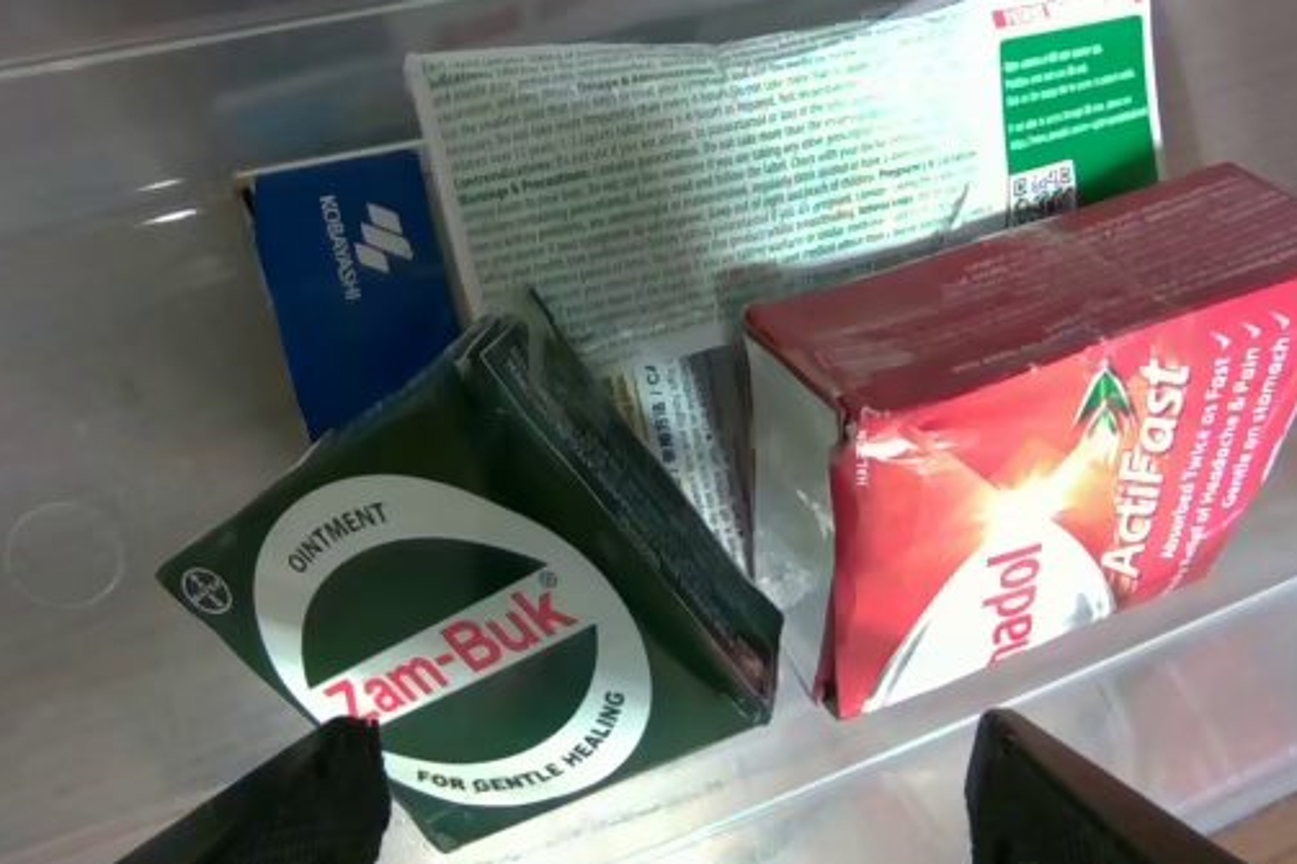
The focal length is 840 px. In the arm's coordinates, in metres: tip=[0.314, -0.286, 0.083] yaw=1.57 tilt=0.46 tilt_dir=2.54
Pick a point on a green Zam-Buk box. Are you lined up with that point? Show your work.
Green Zam-Buk box: at (475, 589)
Going straight down, the gripper lands at: (616, 709)
Offset right in the picture ~ -0.018 m
Offset up in the picture ~ 0.017 m
Picture right, in the arm's axes = (cos(yaw), sin(yaw)) = (cos(1.57), sin(1.57)) = (0.001, 1.000)
Picture up, in the arm's axes = (-sin(yaw), cos(yaw)) = (-1.000, 0.001)
Move = offset right * picture right + offset up * picture up = -0.018 * (0.001, 1.000) + 0.017 * (-1.000, 0.001) = (-0.017, -0.018) m
Target = tip + move = (0.314, -0.286) + (-0.017, -0.018) = (0.297, -0.304) m
Distance to move = sqrt((-0.017)**2 + (-0.018)**2) = 0.025 m
Lined up (within 0.02 m)? 0.025 >= 0.02, so no
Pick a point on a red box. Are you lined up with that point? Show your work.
Red box: at (1043, 385)
Going straight down, the gripper lands at: (616, 709)
Offset right in the picture ~ 0.052 m
Offset up in the picture ~ 0.043 m
Picture right, in the arm's axes = (cos(yaw), sin(yaw)) = (cos(1.57), sin(1.57)) = (0.001, 1.000)
Picture up, in the arm's axes = (-sin(yaw), cos(yaw)) = (-1.000, 0.001)
Move = offset right * picture right + offset up * picture up = 0.052 * (0.001, 1.000) + 0.043 * (-1.000, 0.001) = (-0.043, 0.052) m
Target = tip + move = (0.314, -0.286) + (-0.043, 0.052) = (0.271, -0.234) m
Distance to move = sqrt((-0.043)**2 + 0.052**2) = 0.067 m
Lined up (within 0.02 m)? 0.067 >= 0.02, so no
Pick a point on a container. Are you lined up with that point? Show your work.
Container: at (63, 419)
Going straight down, the gripper lands at: (616, 709)
Offset right in the picture ~ -0.090 m
Offset up in the picture ~ 0.035 m
Picture right, in the arm's axes = (cos(yaw), sin(yaw)) = (cos(1.57), sin(1.57)) = (0.001, 1.000)
Picture up, in the arm's axes = (-sin(yaw), cos(yaw)) = (-1.000, 0.001)
Move = offset right * picture right + offset up * picture up = -0.090 * (0.001, 1.000) + 0.035 * (-1.000, 0.001) = (-0.035, -0.090) m
Target = tip + move = (0.314, -0.286) + (-0.035, -0.090) = (0.279, -0.376) m
Distance to move = sqrt((-0.035)**2 + (-0.090)**2) = 0.097 m
Lined up (within 0.02 m)? 0.097 >= 0.02, so no
